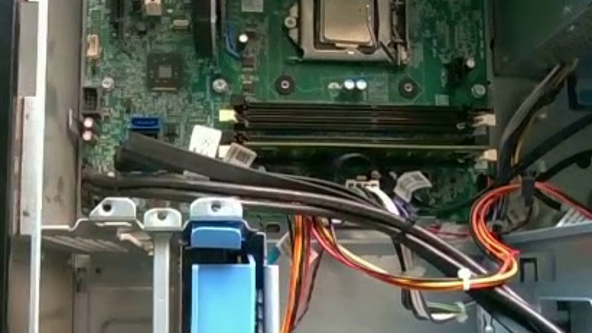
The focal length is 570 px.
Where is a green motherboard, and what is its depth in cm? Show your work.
Pixel: (334, 43)
Opposite edges: (85, 34), (485, 43)
Apparent span = √((485 − 85)² + (43 − 34)²) = 400 px
True span ≈ 24.3 cm
Distance = focal length × true span / apparent span = 570 × 24.3 / 400 = 34.6 cm
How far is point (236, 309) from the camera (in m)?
0.188
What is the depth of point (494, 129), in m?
0.350
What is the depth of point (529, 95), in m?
0.339
